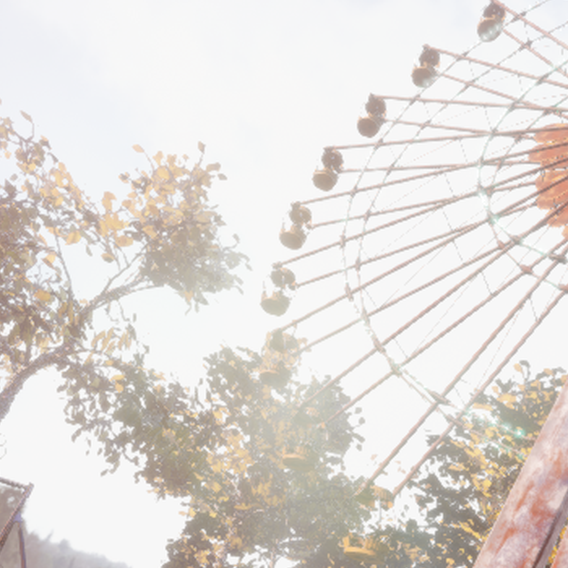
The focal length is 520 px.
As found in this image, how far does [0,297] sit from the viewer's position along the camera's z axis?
98.5 ft

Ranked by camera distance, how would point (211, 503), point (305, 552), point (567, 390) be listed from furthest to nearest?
point (305, 552), point (211, 503), point (567, 390)

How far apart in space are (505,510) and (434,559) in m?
20.2

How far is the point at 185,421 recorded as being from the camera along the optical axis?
32661 millimetres

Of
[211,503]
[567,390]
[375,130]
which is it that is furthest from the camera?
[211,503]

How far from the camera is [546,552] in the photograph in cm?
1213

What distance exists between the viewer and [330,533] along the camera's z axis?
54878 mm

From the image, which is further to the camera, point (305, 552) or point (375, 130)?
point (305, 552)

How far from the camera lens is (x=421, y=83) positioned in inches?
1573

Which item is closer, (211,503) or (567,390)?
(567,390)

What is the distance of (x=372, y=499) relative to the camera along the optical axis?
65.8 ft

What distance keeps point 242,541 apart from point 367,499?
3509 cm

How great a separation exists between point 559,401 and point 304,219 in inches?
955

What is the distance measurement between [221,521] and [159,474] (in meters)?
7.74

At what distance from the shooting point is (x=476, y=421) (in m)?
28.8

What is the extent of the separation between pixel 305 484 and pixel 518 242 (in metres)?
31.7

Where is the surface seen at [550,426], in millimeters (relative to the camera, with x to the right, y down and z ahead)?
(7716, 4121, 13873)

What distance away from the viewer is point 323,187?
38.0 metres

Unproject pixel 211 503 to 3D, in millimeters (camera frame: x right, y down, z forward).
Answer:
(-7358, 23184, 52265)

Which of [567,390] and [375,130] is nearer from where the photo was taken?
[567,390]

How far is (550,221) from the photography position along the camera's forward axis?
25198 millimetres

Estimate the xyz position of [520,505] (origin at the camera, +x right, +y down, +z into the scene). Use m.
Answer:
(6.31, 5.92, 12.61)

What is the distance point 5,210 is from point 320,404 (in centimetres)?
3319
